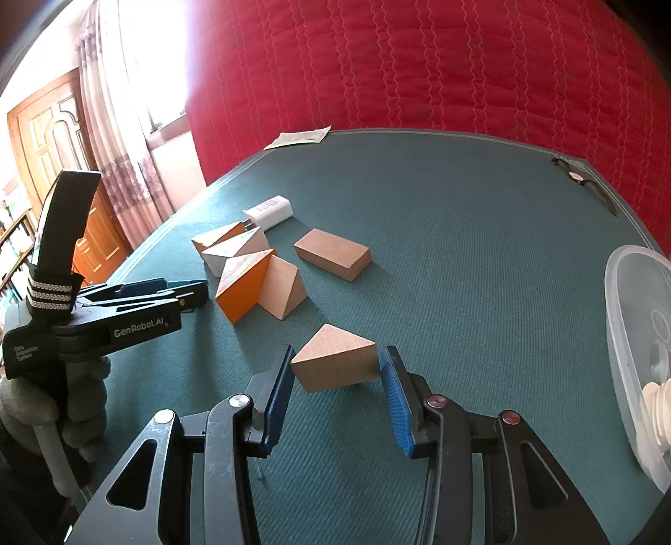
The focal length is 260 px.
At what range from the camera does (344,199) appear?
11.02 inches

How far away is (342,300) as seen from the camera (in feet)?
0.58

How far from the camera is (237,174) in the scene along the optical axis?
0.44 m

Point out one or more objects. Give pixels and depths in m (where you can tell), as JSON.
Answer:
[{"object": "plain wooden wedge", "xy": [335, 361], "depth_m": 0.108}, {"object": "clear plastic container", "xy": [629, 336]}]

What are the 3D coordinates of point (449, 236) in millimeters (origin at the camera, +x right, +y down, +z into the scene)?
(97, -42, 206)

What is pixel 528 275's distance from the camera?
0.16m

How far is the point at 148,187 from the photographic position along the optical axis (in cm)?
144.7

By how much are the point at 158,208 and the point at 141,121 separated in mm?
710

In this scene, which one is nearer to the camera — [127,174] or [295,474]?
[295,474]

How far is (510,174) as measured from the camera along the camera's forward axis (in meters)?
0.28

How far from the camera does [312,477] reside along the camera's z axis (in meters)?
0.10

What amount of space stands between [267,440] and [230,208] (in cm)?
32.7

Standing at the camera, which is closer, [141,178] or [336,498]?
[336,498]

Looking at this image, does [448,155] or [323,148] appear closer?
[448,155]

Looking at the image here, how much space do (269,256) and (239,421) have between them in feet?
0.43

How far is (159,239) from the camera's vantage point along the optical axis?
1.031 ft

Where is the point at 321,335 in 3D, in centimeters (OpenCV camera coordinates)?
(-0.7, 2.3, 11.7)

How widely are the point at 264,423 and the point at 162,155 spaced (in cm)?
198.3
